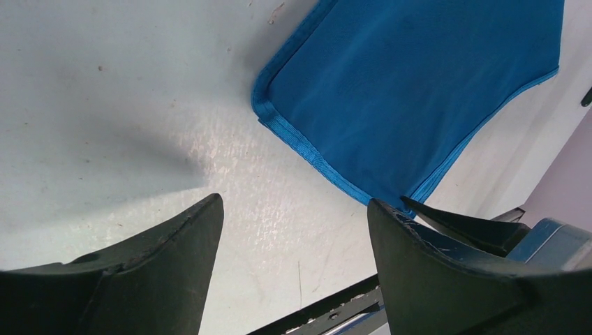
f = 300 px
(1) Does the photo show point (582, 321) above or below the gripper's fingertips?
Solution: Below.
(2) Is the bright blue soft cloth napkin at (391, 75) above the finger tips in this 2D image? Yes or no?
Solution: Yes.
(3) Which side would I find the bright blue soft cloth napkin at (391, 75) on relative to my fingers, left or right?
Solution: right
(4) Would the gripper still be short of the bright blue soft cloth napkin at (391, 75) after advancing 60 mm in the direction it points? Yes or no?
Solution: Yes.
